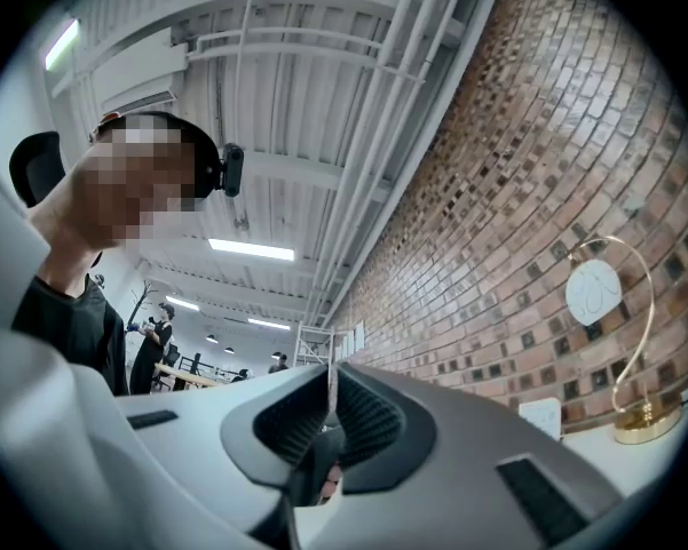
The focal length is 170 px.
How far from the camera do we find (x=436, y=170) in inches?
37.87

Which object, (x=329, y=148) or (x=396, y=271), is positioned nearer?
(x=396, y=271)

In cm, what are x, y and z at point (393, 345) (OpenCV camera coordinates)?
(34.8, 49.8, 114.6)

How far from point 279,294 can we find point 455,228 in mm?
4015

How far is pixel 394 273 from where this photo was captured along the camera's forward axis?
1.36m

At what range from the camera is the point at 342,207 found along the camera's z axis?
181.9 cm

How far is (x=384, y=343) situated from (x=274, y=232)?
2290 mm

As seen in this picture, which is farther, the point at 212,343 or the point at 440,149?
the point at 212,343

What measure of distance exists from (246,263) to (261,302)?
4.516 feet

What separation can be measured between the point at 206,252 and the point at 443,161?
3.76 meters

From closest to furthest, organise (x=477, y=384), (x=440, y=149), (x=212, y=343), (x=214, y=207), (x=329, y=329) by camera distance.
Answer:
(x=477, y=384) → (x=440, y=149) → (x=214, y=207) → (x=329, y=329) → (x=212, y=343)

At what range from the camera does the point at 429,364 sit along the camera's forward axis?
77.3 cm

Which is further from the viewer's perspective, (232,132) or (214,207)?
(214,207)

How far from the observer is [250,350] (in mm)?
4071

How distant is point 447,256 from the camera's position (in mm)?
819

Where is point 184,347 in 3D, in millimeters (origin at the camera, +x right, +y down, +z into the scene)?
(-4540, 2108, 3621)

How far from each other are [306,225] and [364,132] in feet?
5.17

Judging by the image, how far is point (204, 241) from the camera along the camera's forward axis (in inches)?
106.70

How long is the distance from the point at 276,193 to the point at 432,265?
2047mm

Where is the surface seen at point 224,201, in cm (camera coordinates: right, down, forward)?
(-172.2, -107.0, 207.2)

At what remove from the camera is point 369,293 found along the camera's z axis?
181.9 centimetres

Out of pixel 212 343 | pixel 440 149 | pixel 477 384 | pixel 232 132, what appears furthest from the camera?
pixel 212 343

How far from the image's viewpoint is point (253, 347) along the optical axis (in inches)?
162.85
